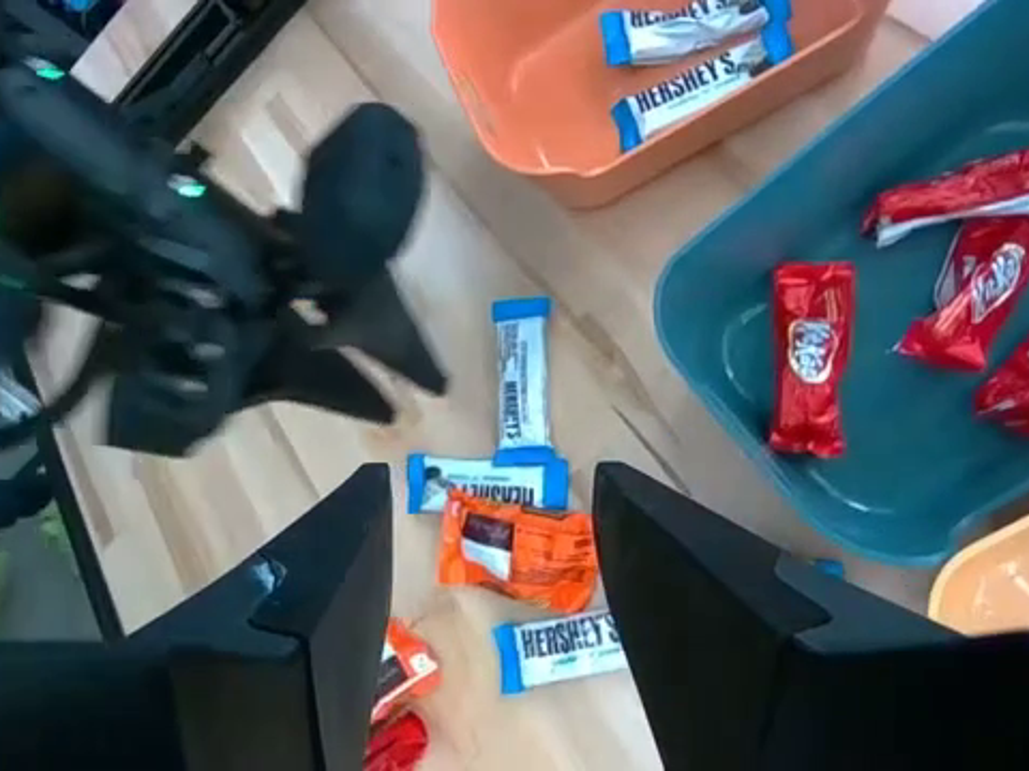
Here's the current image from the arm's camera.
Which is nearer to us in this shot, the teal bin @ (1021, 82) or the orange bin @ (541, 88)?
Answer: the teal bin
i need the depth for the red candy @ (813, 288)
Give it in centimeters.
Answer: approximately 31.4 centimeters
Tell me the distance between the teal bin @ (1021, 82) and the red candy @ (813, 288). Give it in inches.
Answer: approximately 4.4 inches
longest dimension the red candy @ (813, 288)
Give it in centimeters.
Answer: approximately 8.7 centimeters
